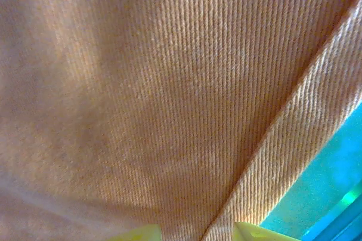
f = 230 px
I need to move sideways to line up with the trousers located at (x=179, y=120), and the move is 7 mm left.
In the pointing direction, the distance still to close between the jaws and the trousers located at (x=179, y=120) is 14 mm.
